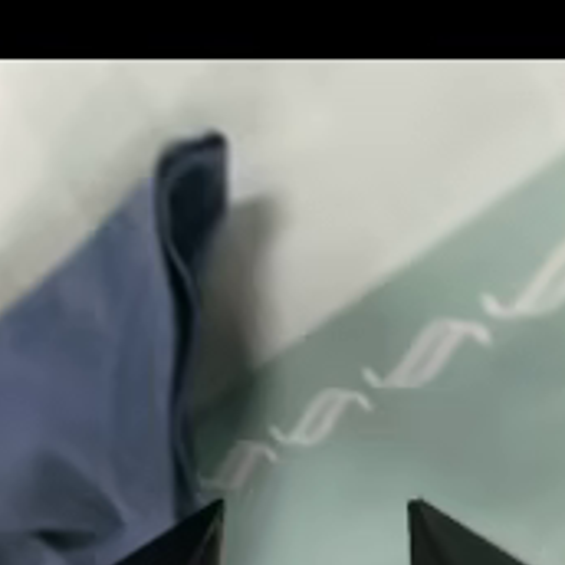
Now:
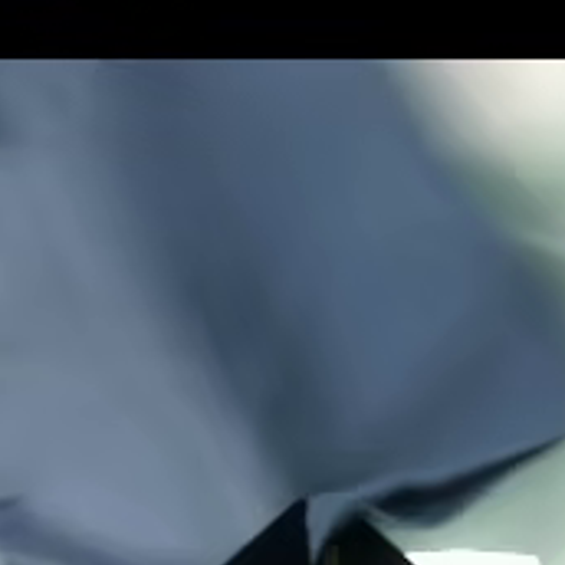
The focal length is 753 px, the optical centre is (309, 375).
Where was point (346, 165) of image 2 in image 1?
[55, 411]
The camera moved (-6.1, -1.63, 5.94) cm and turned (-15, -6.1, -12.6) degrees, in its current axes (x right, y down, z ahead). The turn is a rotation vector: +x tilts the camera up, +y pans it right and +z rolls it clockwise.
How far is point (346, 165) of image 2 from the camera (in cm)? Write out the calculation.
In image 1: (55, 411)
Lens distortion: small
With the camera's turn undone = (55, 411) rotated by (15, 6.1, 12.6) degrees = (155, 166)
Disparity in x = 155 − 346 = -191 px
Pixels from centre = 155 − 309 = -154 px
Depth = (focal length × move right − pixels from centre × move ahead) / disparity = (753 × (-6.1) − (-154) × 5.94) / (-191) = (-4593.3 − (-914.76)) / (-191) = -3678.54 / (-191) = 19.3 cm
